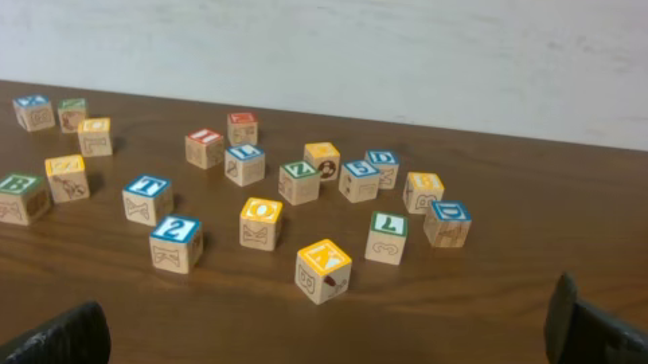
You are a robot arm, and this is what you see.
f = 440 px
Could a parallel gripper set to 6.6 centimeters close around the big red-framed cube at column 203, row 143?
Yes
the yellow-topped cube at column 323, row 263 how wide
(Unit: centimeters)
4.4 centimeters or so.
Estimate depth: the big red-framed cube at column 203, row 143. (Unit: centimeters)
It's roughly 44.7 centimeters from the lens.
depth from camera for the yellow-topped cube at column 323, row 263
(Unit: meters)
The depth is 0.310 meters.
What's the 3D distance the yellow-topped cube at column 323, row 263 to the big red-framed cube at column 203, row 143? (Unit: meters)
roughly 0.209 meters
